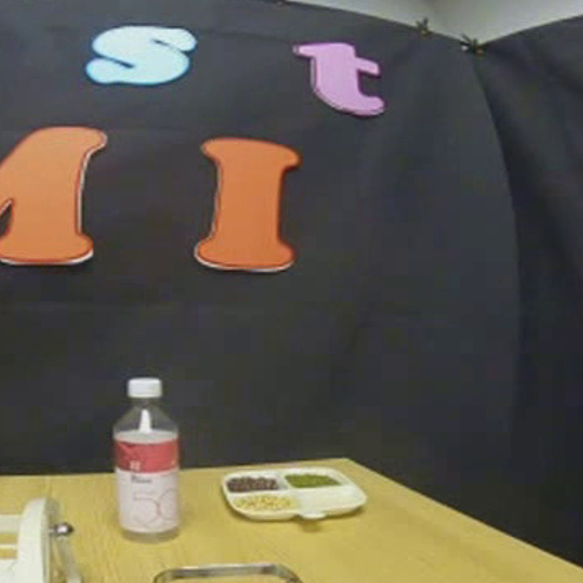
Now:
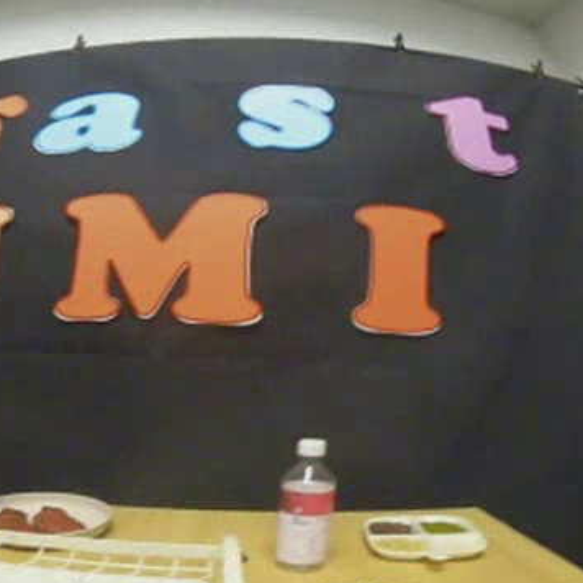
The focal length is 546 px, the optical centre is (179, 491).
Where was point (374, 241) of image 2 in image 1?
[221, 174]
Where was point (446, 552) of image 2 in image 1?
[320, 509]
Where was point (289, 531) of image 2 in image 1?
[128, 492]
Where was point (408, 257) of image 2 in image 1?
[259, 191]
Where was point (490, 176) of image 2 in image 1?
[354, 115]
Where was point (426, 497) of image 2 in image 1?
[284, 446]
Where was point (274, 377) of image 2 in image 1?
[108, 322]
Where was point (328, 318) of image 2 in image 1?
[168, 255]
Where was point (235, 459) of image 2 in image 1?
[67, 415]
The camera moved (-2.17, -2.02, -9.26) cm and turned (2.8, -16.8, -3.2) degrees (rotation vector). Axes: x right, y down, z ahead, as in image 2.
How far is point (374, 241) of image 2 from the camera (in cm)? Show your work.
Match in image 1: (221, 174)
Lens distortion: too large to triangulate
Depth by eye ≈ 72.9 cm
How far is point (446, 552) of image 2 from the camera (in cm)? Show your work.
Match in image 1: (320, 509)
Lens distortion: too large to triangulate
Depth by eye ≈ 57.6 cm
